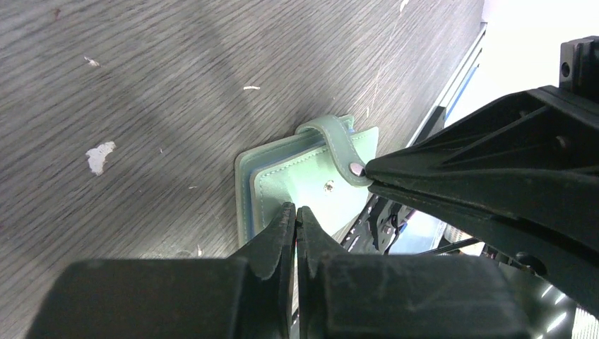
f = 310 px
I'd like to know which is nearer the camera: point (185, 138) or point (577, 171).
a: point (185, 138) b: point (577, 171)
b

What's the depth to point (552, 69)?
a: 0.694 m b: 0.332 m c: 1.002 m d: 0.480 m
d

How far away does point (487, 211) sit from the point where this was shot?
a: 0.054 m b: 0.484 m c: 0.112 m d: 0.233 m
c

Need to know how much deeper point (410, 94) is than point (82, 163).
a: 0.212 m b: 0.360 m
a

